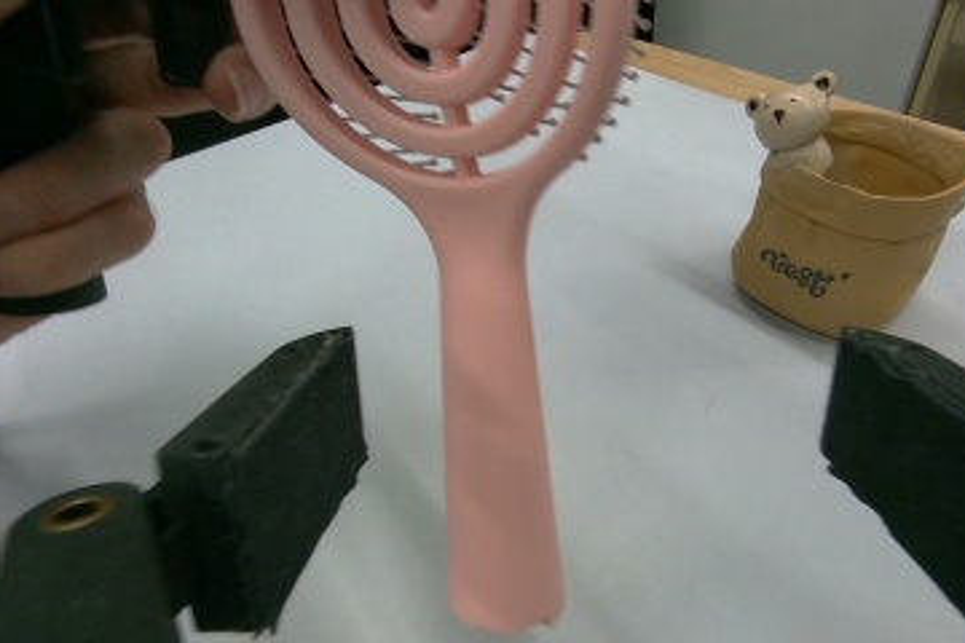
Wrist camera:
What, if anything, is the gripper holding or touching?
The gripper does not appear to be holding or touching anything, as its jaws are open.

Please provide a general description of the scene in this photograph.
A pink hairbrush with a spiral openwork head is held upright in front of the camera, between two dark gripper jaws. A person's hand is visible at the upper left, and a yellowish-brown pot with a small bear figure on its rim stands at the right. The surface beneath them is pale and plain.

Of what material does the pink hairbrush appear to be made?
The pink hairbrush appears to be made of plastic.

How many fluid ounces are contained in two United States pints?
32 fluid ounces

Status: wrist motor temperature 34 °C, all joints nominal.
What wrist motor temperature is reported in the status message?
34 °C

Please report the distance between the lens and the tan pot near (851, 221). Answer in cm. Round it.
Looks like 22 centimetres.

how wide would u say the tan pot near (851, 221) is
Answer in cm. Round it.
I'd put it at 8 centimetres.

